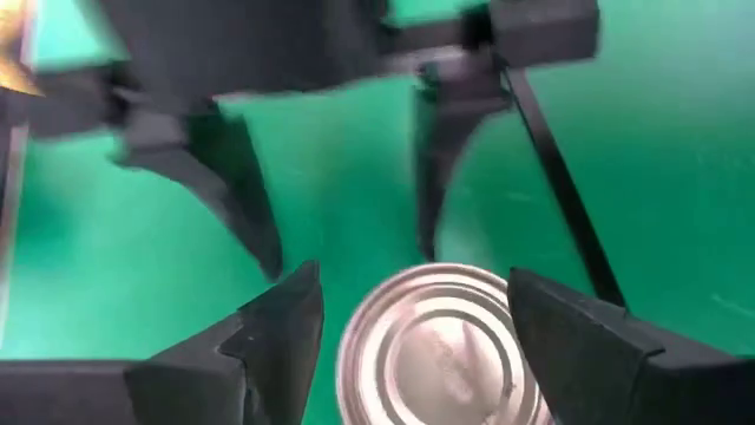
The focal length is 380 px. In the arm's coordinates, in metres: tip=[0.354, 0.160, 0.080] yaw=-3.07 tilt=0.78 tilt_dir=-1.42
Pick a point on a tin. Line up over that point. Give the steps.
Tin: at (437, 353)
Where the gripper would land: (419, 315)
Error right in the picture: about 0.007 m
Error up in the picture: about -0.017 m
Picture right, in the arm's axes = (cos(yaw), sin(yaw)) = (cos(-3.07), sin(-3.07)) = (-0.997, -0.072)
Picture up, in the arm's axes = (-sin(yaw), cos(yaw)) = (0.072, -0.997)
Move = error right * picture right + error up * picture up = 0.007 * (-0.997, -0.072) + (-0.017) * (0.072, -0.997) = (-0.008, 0.016) m
Goal = tip + move = (0.354, 0.160) + (-0.008, 0.016) = (0.346, 0.176) m
Distance to move = sqrt((-0.008)^2 + 0.016^2) = 0.018 m
Lined up before the move (within 0.02 m)? 0.018 < 0.02, so yes
